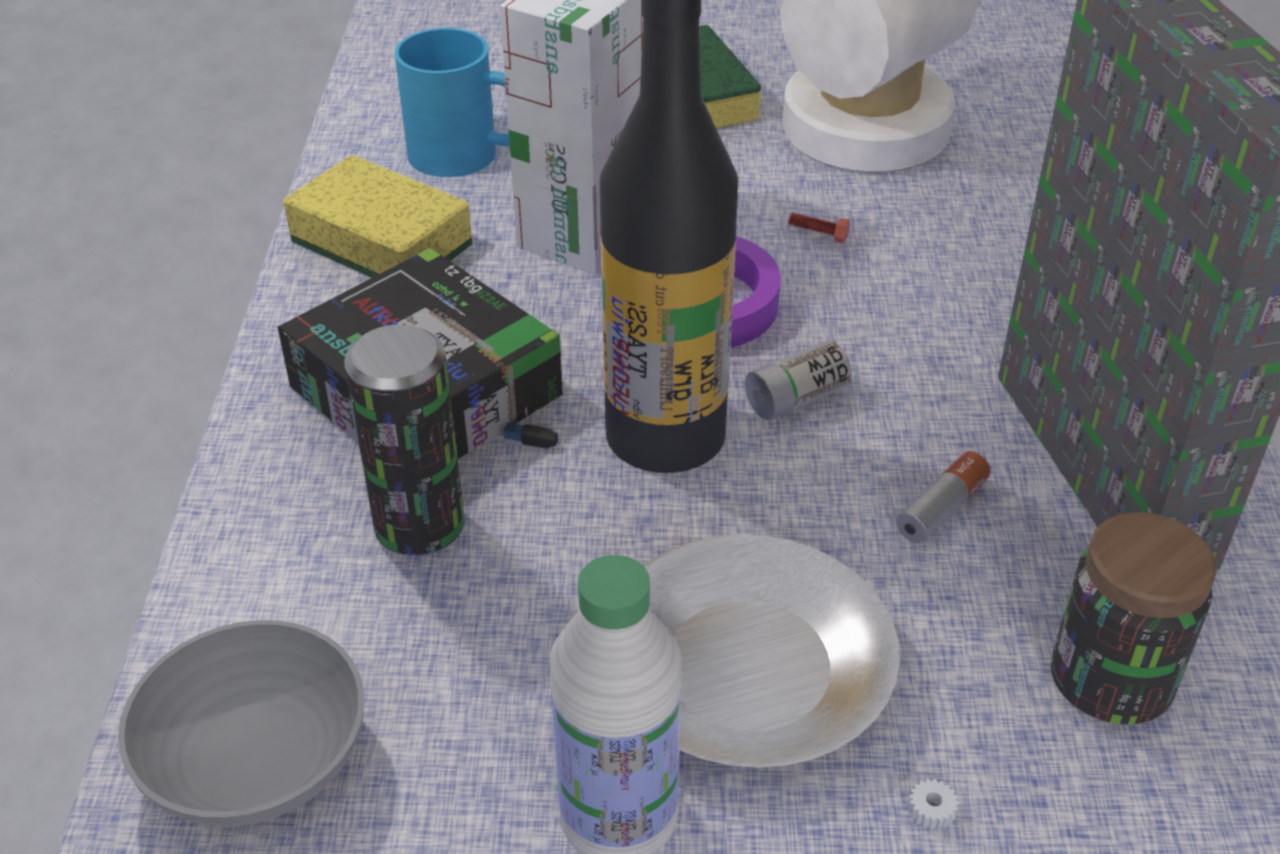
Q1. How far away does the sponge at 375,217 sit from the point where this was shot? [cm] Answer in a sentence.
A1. As far as I can tell, the sponge at 375,217 is 104.5 cm from the camera.

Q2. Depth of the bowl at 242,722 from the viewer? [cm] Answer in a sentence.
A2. From the lens, the bowl at 242,722 is about 76.5 cm away.

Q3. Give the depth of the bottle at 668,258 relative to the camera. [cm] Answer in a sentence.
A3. Measured from the camera, the bottle at 668,258 is 79.9 cm away.

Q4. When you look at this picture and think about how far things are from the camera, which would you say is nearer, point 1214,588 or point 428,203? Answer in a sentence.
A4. Point 1214,588 and point 428,203 differ in depth, and the closer of them is point 1214,588.

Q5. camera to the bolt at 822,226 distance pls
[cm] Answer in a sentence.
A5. Along the camera's viewing axis, the bolt at 822,226 is 108.3 cm out.

